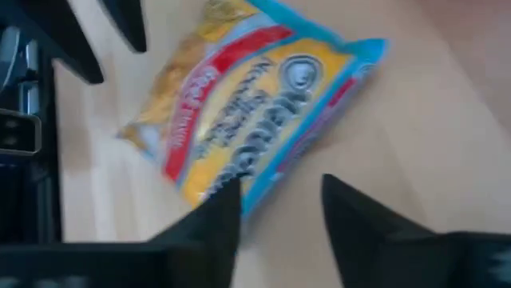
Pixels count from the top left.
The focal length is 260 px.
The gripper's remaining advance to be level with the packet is 52mm.
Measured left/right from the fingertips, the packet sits 5mm left.
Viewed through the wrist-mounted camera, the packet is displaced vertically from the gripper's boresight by 41mm up.
